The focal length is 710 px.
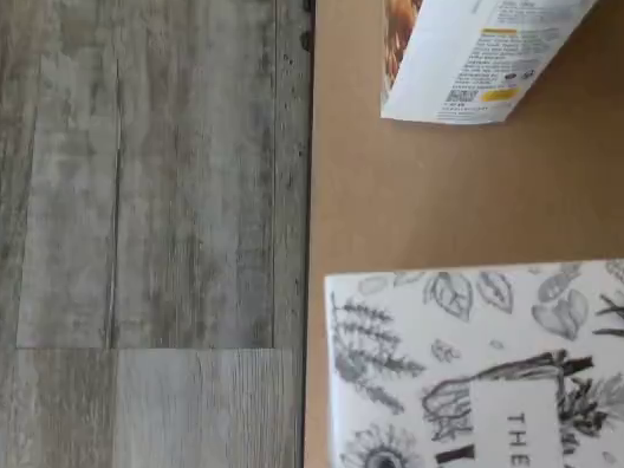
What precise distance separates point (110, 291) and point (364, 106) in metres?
0.168

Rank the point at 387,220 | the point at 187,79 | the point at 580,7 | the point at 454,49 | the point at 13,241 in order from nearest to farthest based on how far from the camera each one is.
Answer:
the point at 580,7
the point at 454,49
the point at 387,220
the point at 13,241
the point at 187,79

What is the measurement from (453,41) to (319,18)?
0.108 m

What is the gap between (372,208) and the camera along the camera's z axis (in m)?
0.323

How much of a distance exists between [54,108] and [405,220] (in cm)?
21.6

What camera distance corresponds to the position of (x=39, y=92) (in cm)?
40.9

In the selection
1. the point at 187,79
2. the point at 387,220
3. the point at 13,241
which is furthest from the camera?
the point at 187,79

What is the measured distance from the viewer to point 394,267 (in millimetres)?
317

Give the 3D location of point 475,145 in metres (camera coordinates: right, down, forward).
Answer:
(0.076, -0.041, 0.330)

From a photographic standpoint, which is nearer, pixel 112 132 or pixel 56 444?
pixel 56 444

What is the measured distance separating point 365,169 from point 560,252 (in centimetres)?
9.5

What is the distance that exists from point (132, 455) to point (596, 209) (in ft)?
0.844

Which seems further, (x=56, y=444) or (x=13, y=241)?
(x=13, y=241)

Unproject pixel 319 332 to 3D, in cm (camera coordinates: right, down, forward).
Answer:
(0.3, 4.3, 30.9)

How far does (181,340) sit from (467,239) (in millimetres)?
161

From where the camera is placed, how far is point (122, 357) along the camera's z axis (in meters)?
0.377

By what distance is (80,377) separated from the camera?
374mm

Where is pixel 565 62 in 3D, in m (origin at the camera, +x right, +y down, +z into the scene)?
(0.120, -0.081, 0.340)

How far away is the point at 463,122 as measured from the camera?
326 mm

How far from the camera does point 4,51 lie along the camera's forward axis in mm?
415

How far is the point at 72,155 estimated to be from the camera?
15.80 inches

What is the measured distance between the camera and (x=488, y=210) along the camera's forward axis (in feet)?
1.061
